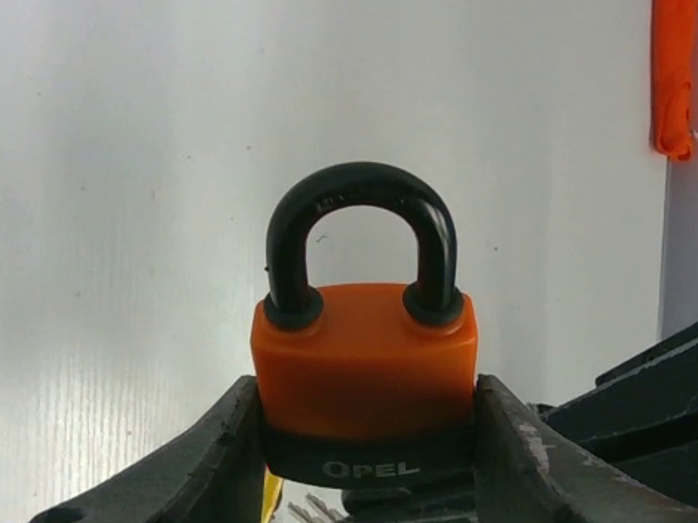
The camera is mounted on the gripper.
### Is a finger opening of 7cm wide enough for the orange padlock?
a. Yes b. No
a

### Tell me whether the black shackle needs to go down or up in the image to reach the orange padlock.
a. up b. down
b

